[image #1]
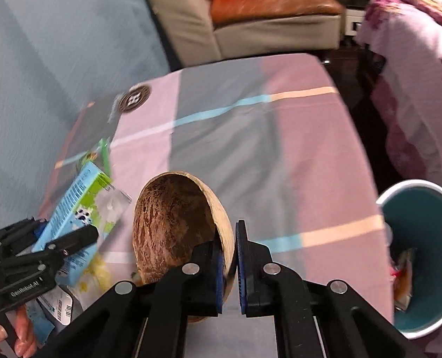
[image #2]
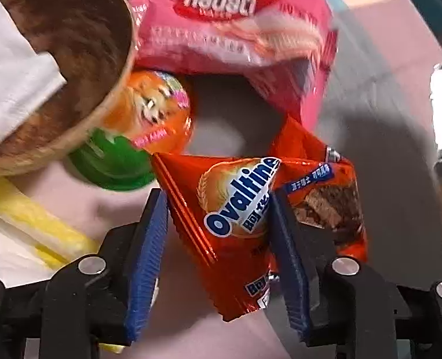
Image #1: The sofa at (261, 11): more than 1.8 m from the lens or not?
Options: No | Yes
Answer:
No
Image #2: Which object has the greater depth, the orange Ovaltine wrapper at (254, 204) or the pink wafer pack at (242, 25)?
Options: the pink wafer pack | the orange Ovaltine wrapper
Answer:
the pink wafer pack
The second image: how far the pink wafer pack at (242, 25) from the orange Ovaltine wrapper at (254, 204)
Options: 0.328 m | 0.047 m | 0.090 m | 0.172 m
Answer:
0.090 m
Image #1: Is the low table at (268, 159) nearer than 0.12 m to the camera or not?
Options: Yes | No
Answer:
No
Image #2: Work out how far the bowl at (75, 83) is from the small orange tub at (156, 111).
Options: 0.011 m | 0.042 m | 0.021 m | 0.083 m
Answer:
0.042 m
